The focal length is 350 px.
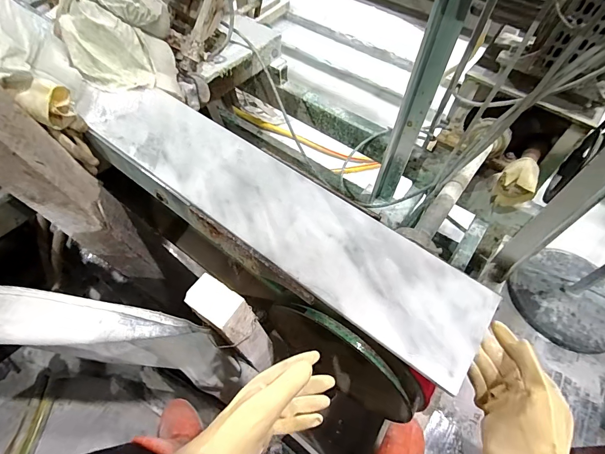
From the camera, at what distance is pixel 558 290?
1339 mm

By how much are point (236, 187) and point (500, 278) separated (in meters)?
0.776

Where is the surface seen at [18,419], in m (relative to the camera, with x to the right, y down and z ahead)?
(-0.796, 0.539, 0.971)

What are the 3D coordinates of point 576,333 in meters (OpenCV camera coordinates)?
(1.002, 0.390, 1.265)

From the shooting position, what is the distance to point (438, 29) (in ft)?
2.104

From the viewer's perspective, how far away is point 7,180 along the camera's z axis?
21.93 inches

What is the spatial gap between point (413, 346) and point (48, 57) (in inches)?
29.74

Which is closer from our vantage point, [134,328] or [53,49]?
[134,328]

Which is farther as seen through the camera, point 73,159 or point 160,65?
point 160,65

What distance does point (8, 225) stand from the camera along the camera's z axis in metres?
0.739

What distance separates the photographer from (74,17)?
25.53 inches

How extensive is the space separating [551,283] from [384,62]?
5.124 feet

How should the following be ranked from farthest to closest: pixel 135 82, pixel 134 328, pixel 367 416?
1. pixel 367 416
2. pixel 135 82
3. pixel 134 328

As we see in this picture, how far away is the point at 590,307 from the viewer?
1.315 metres

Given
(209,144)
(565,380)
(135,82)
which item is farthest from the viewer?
(565,380)

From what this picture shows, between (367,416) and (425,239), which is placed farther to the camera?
(367,416)

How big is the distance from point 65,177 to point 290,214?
1.316 ft

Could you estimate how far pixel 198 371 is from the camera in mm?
644

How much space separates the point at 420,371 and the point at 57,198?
62.8cm

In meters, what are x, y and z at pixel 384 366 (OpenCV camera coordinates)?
(0.103, 0.175, 0.435)

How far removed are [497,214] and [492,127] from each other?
43.7 cm

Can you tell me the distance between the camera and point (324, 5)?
2.349 metres

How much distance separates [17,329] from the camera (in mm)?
530
